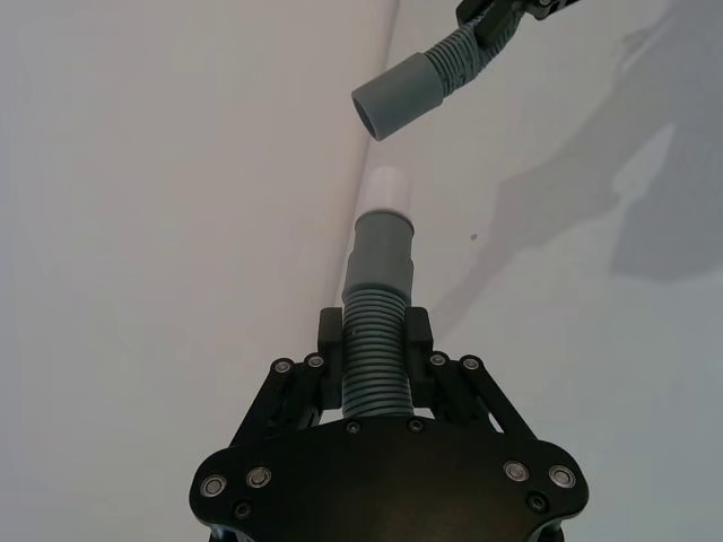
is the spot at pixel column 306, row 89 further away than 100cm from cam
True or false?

false

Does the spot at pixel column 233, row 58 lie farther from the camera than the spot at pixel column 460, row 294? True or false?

true

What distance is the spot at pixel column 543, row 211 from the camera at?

31.3cm

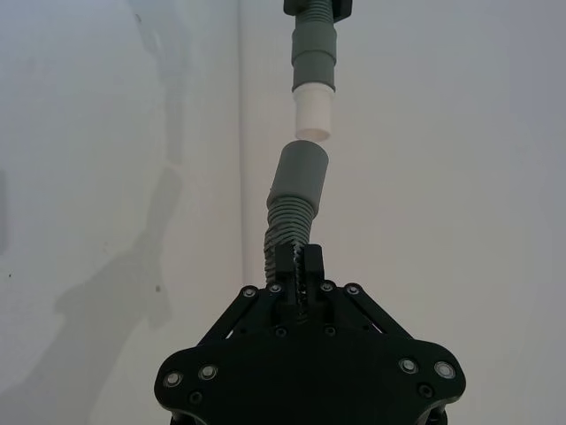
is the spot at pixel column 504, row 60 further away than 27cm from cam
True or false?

true

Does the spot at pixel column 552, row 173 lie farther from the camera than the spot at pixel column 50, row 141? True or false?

true

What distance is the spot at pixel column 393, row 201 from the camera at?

44.7cm

